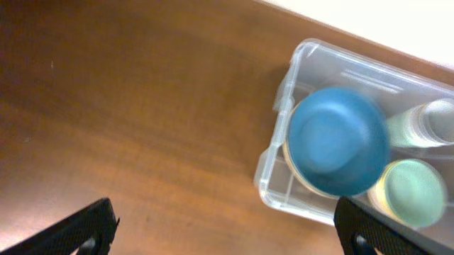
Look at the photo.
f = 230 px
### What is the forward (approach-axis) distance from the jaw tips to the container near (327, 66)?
35.2 centimeters

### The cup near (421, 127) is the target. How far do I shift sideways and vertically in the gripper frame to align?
Right: 32.9 centimeters; down: 9.7 centimeters

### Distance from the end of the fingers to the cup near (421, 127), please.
44.1 centimeters

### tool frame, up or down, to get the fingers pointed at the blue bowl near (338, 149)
Down

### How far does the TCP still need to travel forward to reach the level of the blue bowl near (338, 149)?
32.8 centimeters

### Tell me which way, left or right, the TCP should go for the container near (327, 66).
Right

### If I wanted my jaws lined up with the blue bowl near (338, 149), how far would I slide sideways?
Right: 22.4 centimeters

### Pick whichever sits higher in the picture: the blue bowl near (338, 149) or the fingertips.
The blue bowl near (338, 149)

